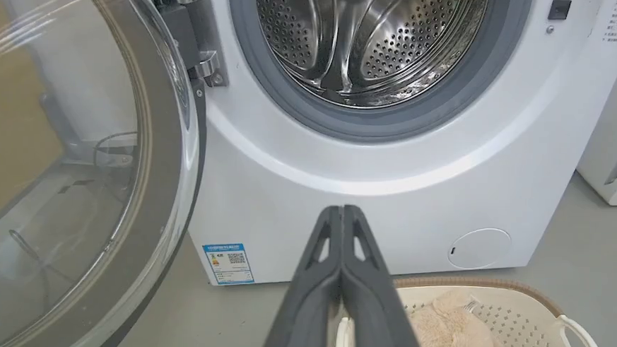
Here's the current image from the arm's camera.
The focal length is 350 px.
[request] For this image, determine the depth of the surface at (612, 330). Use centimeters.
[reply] Approximately 51.9 centimeters.
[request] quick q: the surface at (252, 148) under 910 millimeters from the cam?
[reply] yes
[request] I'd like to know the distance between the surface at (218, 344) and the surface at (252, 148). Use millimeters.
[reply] roughly 354 millimeters
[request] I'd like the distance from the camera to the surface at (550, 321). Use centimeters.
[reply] I'd say 41.4 centimeters.
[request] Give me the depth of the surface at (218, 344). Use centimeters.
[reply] It's about 59.8 centimeters away.
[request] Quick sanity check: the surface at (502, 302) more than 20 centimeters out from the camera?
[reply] yes
